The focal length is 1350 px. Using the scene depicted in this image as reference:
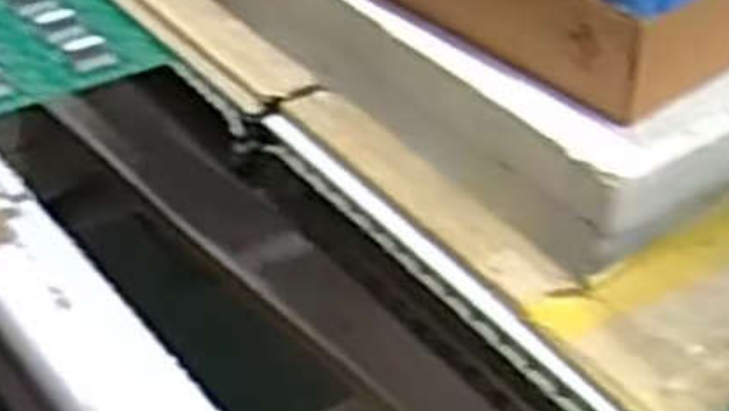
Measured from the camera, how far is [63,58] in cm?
76.4

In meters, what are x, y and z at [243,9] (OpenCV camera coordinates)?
(-0.077, -0.125, 0.867)

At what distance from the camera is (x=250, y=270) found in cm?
76.3

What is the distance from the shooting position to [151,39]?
78.1cm

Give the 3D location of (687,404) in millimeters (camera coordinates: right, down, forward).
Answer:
(130, 80, 537)

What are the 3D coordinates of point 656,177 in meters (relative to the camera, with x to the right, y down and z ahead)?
(0.138, -0.013, 0.630)

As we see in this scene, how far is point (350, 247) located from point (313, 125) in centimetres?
6.8

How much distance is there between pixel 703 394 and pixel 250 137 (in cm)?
29.2

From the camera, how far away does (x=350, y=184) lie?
2.190 ft

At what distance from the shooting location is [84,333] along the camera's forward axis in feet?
1.859

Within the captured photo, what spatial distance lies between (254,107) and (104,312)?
18.5 cm

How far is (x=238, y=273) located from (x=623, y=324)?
0.258 m

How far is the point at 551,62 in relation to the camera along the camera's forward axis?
0.669 m

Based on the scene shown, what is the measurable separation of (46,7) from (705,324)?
0.433m

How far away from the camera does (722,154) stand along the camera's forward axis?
25.25 inches

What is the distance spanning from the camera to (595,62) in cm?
64.0

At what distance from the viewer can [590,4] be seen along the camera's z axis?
0.637 m
